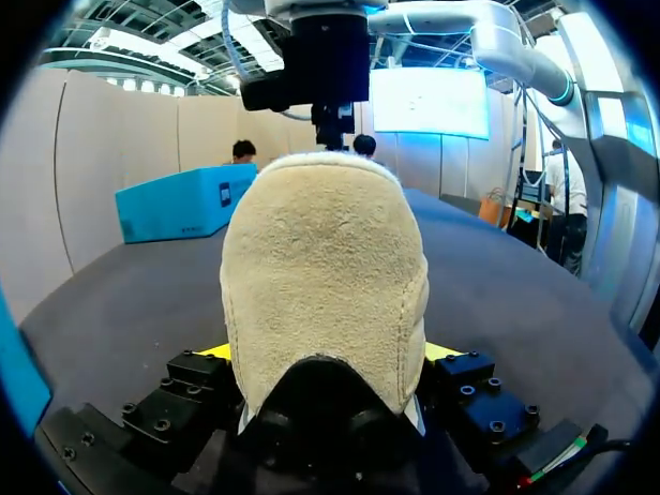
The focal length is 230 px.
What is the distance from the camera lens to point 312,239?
6.0 cm

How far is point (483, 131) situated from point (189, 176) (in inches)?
79.72

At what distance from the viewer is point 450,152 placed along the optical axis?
179.2 centimetres

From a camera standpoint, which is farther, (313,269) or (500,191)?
(500,191)

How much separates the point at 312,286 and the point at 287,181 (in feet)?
0.10

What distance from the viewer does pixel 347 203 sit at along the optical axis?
61mm

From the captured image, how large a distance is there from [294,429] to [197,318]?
7.02 inches

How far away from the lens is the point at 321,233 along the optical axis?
0.06 metres

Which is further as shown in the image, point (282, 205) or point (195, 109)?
point (195, 109)

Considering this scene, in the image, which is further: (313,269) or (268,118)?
(268,118)

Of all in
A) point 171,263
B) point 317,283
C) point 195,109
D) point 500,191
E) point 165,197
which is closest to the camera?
point 317,283

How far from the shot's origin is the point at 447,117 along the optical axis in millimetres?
1494

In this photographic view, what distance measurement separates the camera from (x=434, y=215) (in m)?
0.52

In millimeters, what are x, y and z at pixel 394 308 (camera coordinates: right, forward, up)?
(18, 61, -17)

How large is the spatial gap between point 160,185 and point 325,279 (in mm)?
493

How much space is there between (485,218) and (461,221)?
132.2 centimetres

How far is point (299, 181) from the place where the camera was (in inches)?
2.40

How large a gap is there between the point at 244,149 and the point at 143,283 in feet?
6.32

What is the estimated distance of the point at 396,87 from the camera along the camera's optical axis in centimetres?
159.5

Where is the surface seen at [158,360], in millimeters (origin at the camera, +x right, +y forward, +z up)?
(-135, 123, -87)

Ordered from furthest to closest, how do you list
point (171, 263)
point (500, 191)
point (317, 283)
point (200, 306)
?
1. point (500, 191)
2. point (171, 263)
3. point (200, 306)
4. point (317, 283)

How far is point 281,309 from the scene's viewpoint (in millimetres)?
60

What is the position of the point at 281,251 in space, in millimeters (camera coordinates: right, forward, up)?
(-13, 61, -1)
